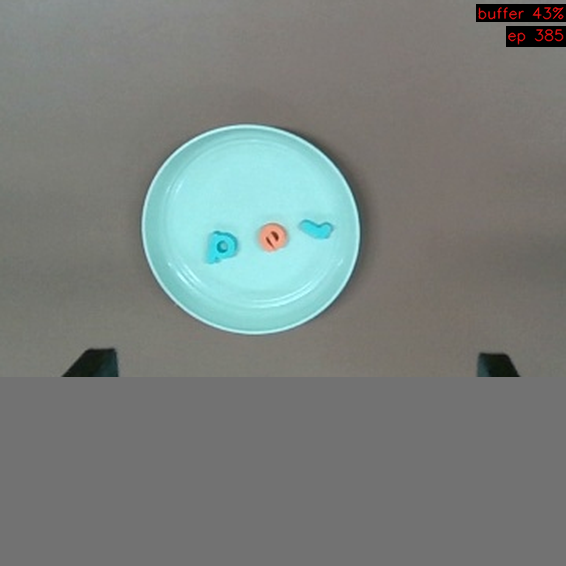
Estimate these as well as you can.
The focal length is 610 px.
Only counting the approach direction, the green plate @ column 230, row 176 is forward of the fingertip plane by 400 millimeters.
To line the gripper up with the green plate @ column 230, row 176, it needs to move 90 millimeters left.
